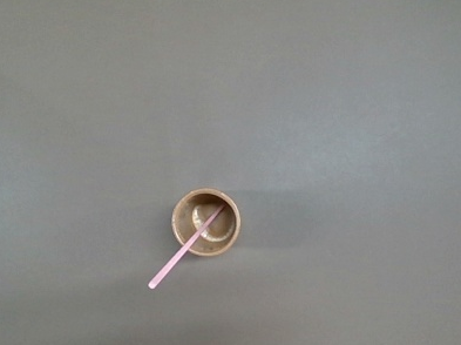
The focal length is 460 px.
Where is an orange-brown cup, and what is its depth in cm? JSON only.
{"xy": [200, 203], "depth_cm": 63.6}
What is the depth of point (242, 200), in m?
0.657
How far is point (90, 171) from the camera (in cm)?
65.8
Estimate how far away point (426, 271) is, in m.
0.661
